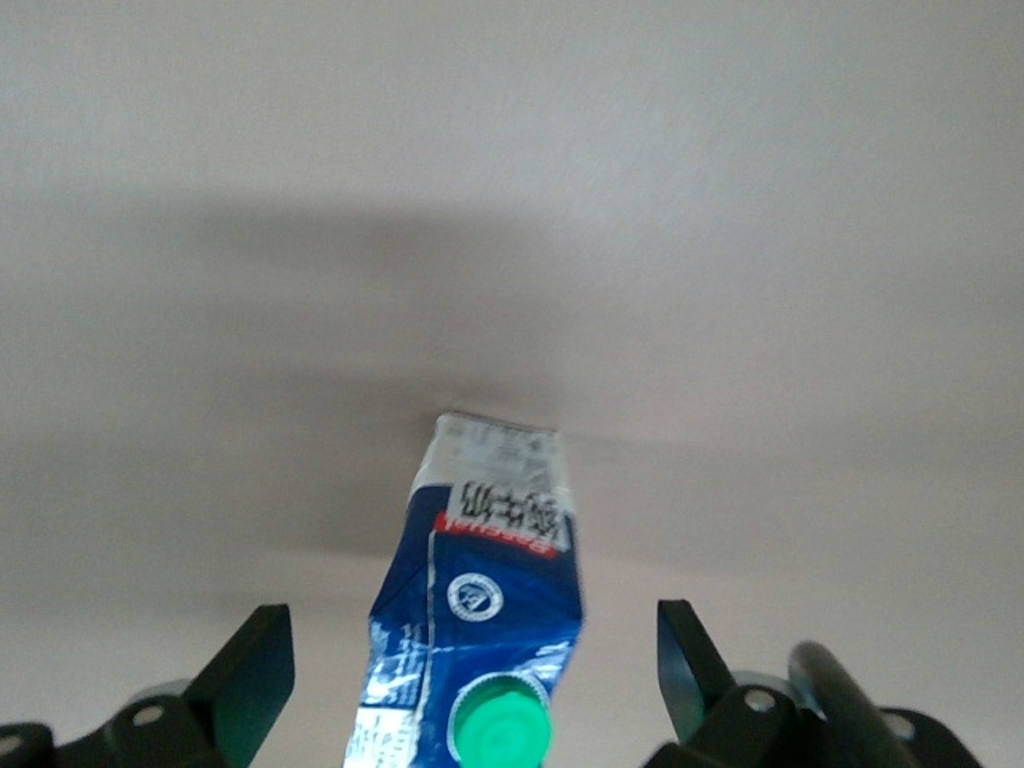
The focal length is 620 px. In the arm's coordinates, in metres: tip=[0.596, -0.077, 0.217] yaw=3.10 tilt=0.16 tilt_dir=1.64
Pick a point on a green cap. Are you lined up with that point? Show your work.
Green cap: pixel (503, 724)
Spot straight below the gripper: (487, 387)
Gap right in the image ≈ 0.006 m
Gap up in the image ≈ -0.053 m
Image right, in the arm's axes = (cos(yaw), sin(yaw)) = (cos(3.10), sin(3.10)) = (-0.999, 0.042)
Image up, in the arm's axes = (-sin(yaw), cos(yaw)) = (-0.042, -0.999)
Move = gap right × image right + gap up × image up = 0.006 × (-0.999, 0.042) + (-0.053) × (-0.042, -0.999) = (-0.004, 0.053) m
New position = tip + move = (0.596, -0.077) + (-0.004, 0.053) = (0.592, -0.024) m
Distance to move = √((-0.004)² + 0.053²) = 0.053 m
Lined up (within 0.02 m)? 0.053 ≥ 0.02, so no
